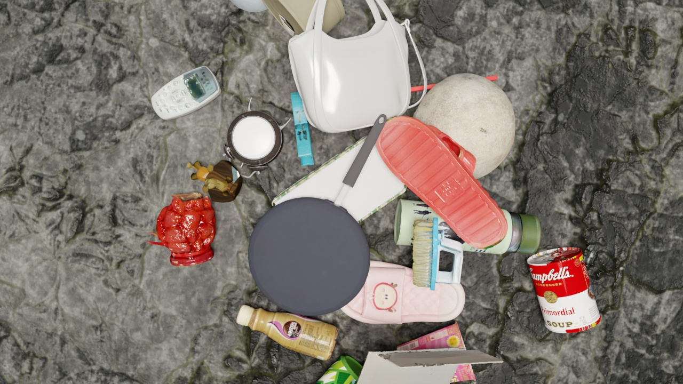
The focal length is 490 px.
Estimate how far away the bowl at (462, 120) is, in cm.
77.9
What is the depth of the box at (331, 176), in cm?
81.3
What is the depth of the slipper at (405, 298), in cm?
81.9
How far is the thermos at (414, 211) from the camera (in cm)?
80.8
